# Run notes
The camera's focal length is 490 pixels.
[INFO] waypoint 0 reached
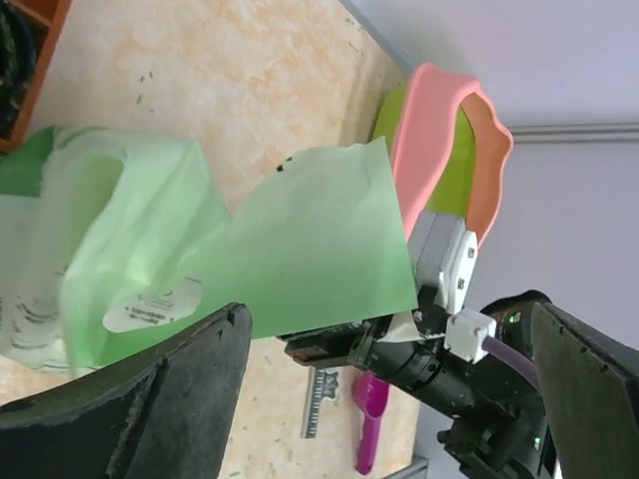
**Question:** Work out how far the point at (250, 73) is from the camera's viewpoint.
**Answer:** 0.549 metres.

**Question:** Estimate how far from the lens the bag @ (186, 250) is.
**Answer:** 0.254 metres.

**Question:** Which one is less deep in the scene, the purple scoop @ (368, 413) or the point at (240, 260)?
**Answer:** The point at (240, 260).

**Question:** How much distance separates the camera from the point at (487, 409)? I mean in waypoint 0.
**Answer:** 0.315 metres.

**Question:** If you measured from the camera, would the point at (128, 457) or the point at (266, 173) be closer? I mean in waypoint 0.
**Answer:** The point at (128, 457).

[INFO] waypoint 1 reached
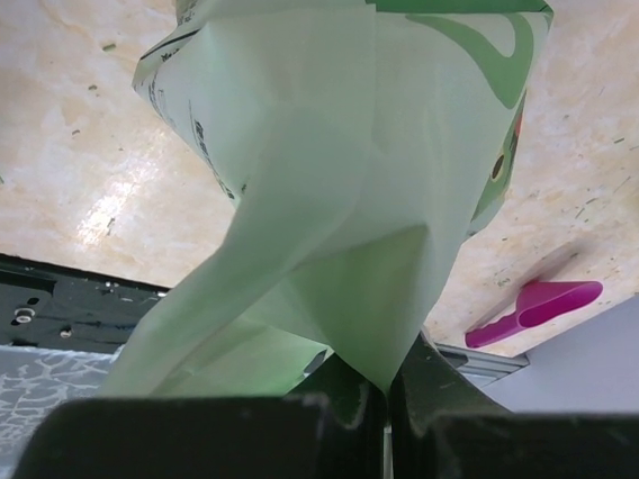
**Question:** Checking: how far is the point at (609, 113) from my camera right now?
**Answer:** 0.357 metres.

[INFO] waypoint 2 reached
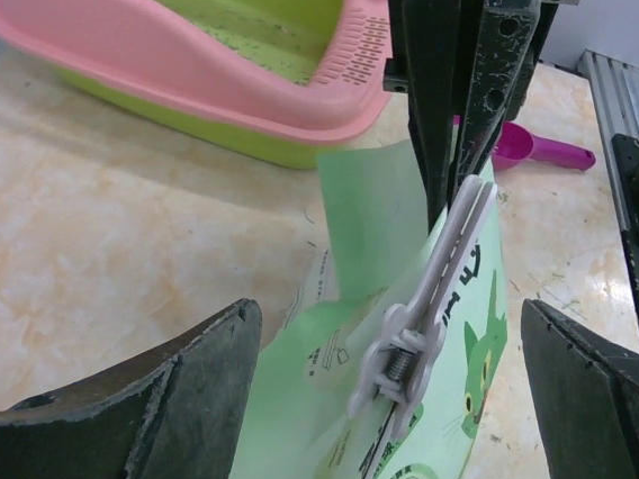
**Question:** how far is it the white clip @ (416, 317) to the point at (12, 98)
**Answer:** 0.496 metres.

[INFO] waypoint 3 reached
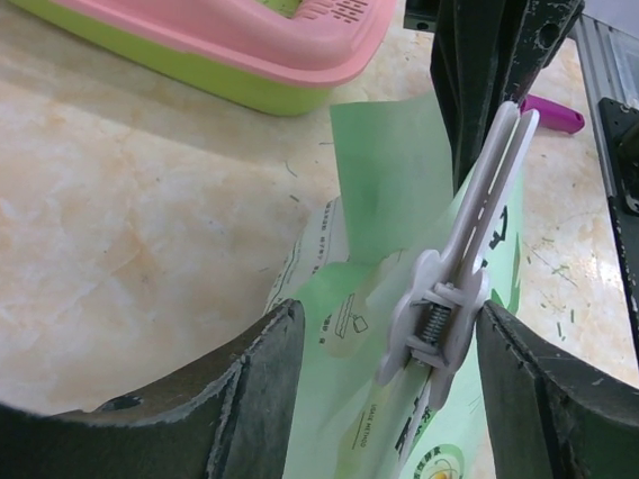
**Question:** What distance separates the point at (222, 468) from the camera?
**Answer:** 0.079 metres.

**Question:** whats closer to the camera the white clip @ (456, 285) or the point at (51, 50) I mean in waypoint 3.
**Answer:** The white clip @ (456, 285).

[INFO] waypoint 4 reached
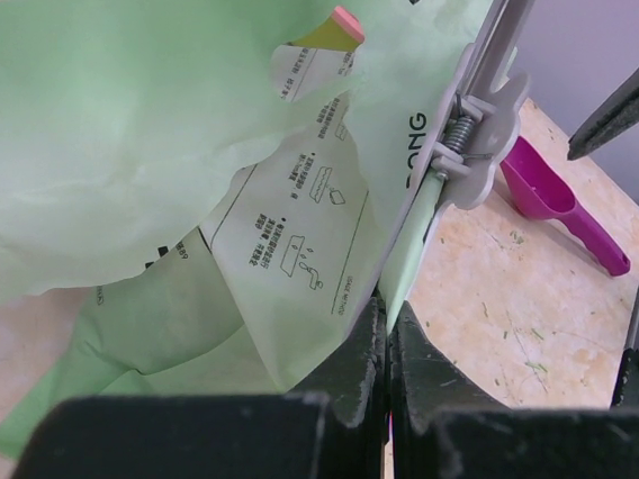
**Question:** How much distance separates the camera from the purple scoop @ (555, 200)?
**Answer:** 0.496 metres.

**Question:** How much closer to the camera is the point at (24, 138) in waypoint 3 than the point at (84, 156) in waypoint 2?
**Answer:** 0.086 metres.

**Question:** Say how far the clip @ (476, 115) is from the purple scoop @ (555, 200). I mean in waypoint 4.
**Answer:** 0.408 metres.

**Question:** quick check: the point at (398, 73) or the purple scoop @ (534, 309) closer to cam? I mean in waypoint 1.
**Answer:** The point at (398, 73).

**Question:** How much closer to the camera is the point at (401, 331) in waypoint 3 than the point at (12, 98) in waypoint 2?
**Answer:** 0.365 metres.

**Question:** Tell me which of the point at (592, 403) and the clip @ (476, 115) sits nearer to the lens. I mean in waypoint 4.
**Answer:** The clip @ (476, 115).

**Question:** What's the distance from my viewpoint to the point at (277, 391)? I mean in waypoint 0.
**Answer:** 0.622 metres.

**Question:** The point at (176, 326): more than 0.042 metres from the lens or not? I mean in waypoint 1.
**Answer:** Yep.

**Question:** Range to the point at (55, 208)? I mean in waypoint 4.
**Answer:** 0.164 metres.

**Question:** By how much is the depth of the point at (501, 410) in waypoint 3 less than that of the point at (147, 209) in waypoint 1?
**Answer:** 0.250 metres.

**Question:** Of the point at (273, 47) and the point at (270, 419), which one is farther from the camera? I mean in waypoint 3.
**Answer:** The point at (273, 47).

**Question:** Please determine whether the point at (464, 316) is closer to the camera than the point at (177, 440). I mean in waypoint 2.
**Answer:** Nope.

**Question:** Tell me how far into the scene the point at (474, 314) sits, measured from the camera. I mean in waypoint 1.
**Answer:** 0.641 metres.

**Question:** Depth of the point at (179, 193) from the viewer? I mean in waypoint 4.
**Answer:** 0.180 metres.

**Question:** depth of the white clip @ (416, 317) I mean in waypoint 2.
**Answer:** 0.173 metres.

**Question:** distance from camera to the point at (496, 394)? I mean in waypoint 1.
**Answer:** 0.950 metres.

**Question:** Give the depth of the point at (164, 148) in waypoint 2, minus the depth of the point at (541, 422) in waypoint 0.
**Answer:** 0.193 metres.

